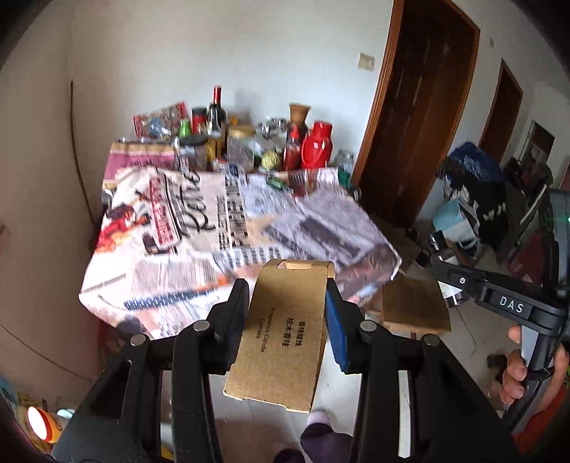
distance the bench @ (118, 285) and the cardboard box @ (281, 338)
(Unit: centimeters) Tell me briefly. The distance from the bench @ (118, 285) to the cardboard box @ (281, 338) is 43.3 centimeters.
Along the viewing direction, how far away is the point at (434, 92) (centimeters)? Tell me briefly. Relative to the camera, the point at (434, 92) sits at a depth of 117.0 centimeters.
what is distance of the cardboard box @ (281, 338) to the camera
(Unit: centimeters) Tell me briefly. From the lens, the cardboard box @ (281, 338) is about 9.2 centimeters away.
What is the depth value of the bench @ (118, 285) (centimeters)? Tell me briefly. The camera is separated from the bench @ (118, 285) by 34.6 centimeters.
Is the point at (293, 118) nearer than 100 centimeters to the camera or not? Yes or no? Yes.
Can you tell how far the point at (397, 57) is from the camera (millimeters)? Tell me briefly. The camera sees the point at (397, 57) at a depth of 1280 millimeters.
